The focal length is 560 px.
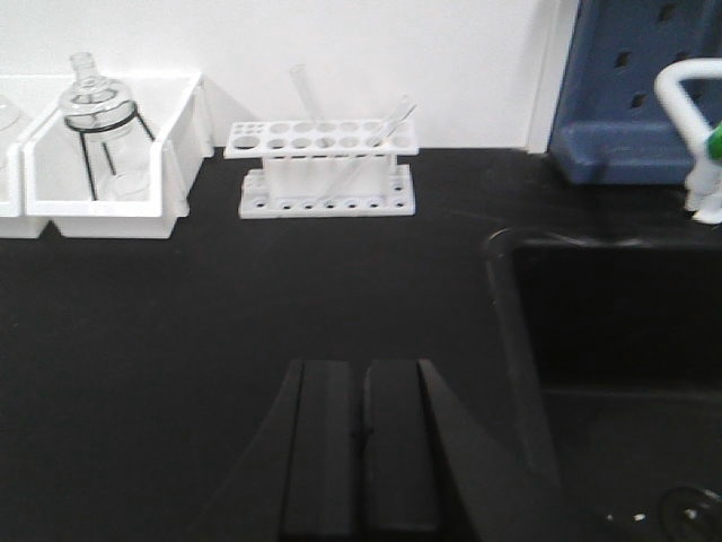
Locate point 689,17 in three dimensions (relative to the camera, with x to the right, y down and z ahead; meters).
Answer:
(0.390, -0.278, 0.667)

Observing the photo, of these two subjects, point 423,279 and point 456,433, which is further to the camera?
point 423,279

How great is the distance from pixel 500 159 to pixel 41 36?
62.7 centimetres

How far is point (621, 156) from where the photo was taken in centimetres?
70.7

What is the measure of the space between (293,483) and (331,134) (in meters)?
0.610

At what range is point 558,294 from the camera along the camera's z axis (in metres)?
0.700

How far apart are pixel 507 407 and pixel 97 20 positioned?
66.3 cm

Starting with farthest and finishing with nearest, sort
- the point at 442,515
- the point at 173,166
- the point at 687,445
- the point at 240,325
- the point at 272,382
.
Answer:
1. the point at 687,445
2. the point at 173,166
3. the point at 240,325
4. the point at 272,382
5. the point at 442,515

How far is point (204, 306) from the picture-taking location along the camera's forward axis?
0.598m

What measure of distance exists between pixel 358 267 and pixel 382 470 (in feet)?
1.799

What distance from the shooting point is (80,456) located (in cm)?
47.4

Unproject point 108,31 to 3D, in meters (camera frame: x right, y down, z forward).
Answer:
(-0.319, -0.281, 0.718)

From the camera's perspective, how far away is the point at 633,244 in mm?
656

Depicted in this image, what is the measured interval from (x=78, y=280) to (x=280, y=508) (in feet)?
2.080

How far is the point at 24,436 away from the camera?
0.490 m

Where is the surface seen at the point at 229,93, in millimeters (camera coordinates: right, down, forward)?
(-180, -220, 778)

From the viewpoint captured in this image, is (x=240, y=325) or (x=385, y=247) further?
(x=385, y=247)

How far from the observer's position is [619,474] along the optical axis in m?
0.743

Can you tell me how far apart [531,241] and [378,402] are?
23.45 inches

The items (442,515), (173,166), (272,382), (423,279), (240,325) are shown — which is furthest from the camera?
(173,166)

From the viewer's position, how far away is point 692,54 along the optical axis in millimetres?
694

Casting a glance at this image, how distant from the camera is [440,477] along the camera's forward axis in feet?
0.283
